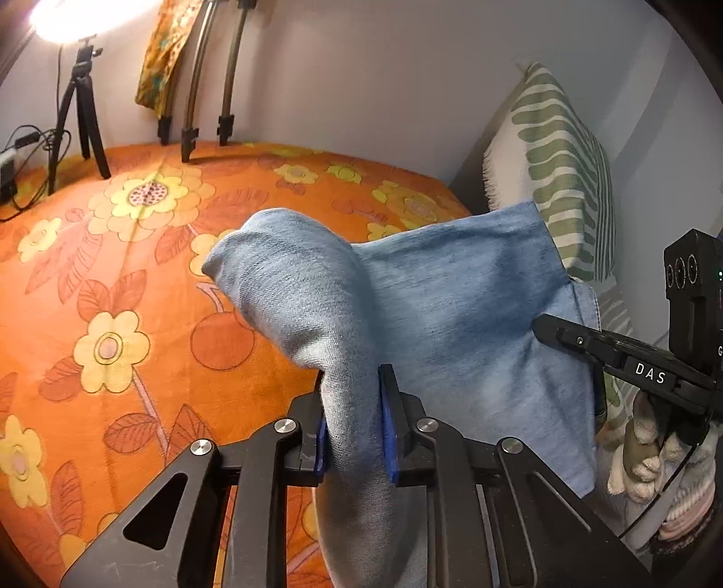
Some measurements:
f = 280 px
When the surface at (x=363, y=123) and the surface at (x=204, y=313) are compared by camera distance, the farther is the surface at (x=363, y=123).
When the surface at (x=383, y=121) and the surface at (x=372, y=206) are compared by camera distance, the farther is the surface at (x=383, y=121).
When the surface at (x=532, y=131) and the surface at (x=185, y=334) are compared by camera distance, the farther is the surface at (x=532, y=131).
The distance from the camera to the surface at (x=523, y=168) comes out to 446 millimeters.
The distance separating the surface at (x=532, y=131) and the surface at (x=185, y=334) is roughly 664 millimeters.
